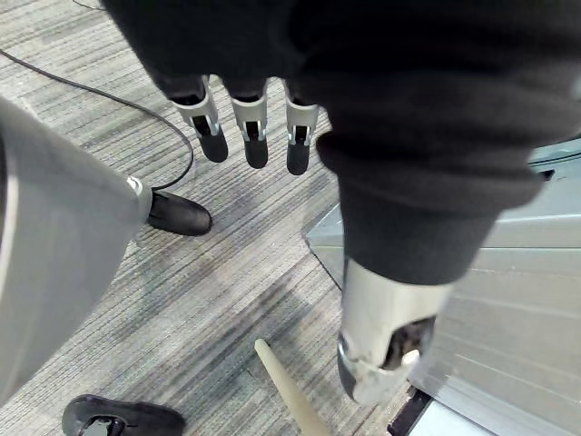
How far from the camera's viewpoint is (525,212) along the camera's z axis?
0.724 feet

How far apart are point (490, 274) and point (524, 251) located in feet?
0.156

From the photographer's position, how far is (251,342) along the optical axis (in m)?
0.553

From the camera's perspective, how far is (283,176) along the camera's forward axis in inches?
24.27

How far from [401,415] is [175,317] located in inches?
21.80

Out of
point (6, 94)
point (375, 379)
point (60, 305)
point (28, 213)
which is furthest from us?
point (6, 94)

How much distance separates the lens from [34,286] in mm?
149

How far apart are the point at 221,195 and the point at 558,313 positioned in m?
0.526

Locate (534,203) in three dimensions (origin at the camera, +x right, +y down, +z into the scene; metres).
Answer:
(0.196, -0.020, 0.229)

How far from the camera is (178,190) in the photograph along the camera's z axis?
1.796 ft

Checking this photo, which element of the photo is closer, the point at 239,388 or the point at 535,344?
the point at 535,344

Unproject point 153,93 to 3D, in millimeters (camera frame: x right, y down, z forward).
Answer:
(-292, -272, 561)

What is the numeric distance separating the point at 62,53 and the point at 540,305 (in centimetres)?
82.9

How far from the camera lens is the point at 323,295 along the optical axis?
612 millimetres

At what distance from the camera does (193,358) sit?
52.2cm

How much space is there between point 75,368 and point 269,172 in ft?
1.639

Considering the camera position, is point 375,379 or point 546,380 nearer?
point 375,379

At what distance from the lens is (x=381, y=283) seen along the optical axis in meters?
0.064

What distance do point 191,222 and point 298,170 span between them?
393mm

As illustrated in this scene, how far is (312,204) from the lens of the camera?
2.072 feet

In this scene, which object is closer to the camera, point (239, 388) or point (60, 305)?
point (60, 305)

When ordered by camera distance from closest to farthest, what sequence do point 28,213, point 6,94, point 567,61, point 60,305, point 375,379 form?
point 567,61 < point 375,379 < point 28,213 < point 60,305 < point 6,94

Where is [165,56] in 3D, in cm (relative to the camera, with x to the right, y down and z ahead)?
(-3.0, -3.9, 6.3)
